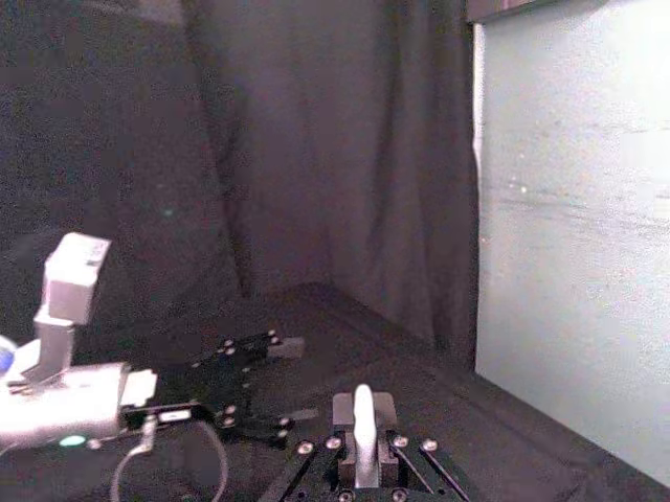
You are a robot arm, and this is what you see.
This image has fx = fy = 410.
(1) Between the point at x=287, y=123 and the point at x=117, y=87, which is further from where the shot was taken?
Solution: the point at x=287, y=123
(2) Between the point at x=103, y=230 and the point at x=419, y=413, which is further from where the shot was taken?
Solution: the point at x=103, y=230
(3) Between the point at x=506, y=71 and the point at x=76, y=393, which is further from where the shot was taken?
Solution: the point at x=506, y=71
